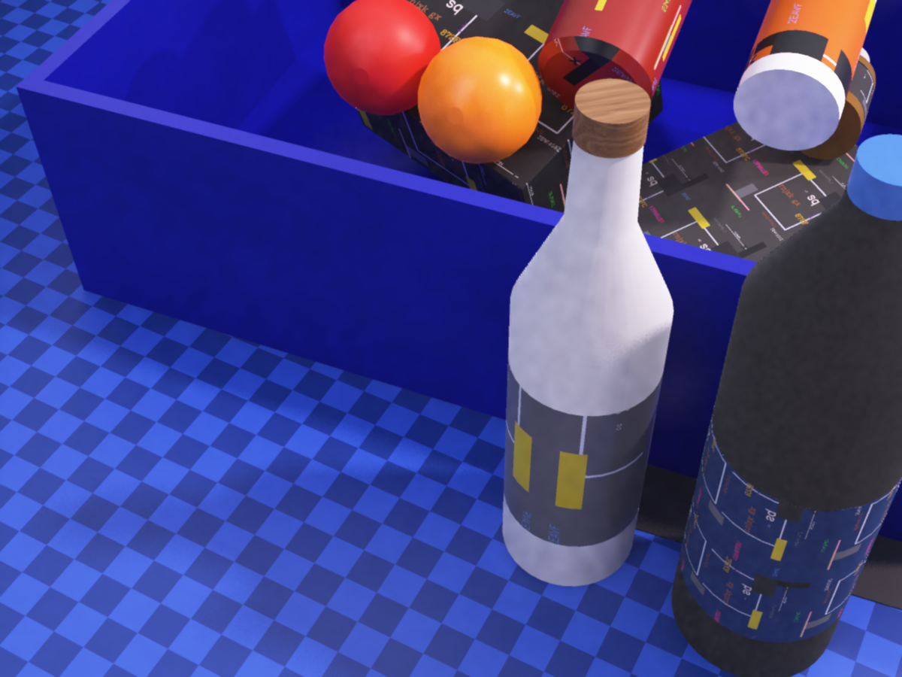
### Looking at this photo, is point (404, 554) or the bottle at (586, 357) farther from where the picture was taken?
Point (404, 554).

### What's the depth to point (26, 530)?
About 0.701 m.

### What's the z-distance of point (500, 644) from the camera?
About 0.647 m.

